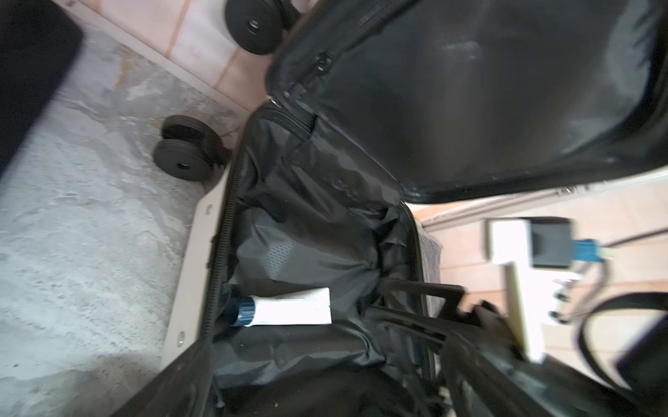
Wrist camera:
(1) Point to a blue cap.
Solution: (x=244, y=311)
